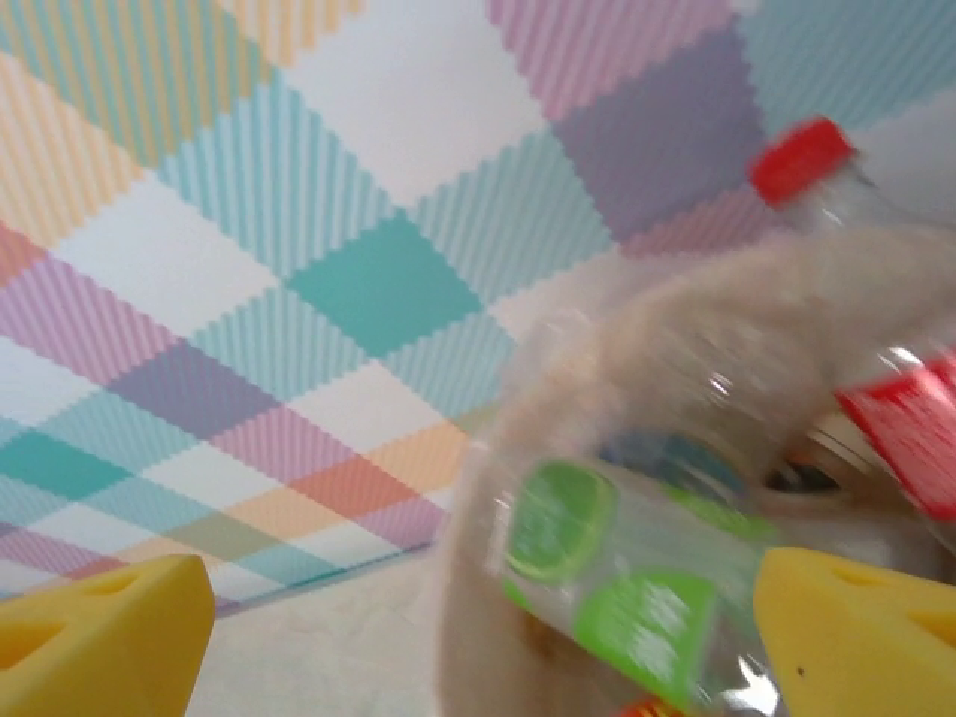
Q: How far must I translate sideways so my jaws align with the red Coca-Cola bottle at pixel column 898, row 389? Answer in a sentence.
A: It comes to 0.13 metres right.
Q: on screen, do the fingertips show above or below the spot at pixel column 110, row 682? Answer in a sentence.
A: The fingertips appear above the spot at pixel column 110, row 682 in the picture.
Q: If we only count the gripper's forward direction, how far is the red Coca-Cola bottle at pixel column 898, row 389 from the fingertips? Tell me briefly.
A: Something like 0.09 metres.
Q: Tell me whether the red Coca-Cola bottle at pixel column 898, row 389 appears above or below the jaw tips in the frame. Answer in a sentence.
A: The red Coca-Cola bottle at pixel column 898, row 389 appears above the jaw tips in the frame.
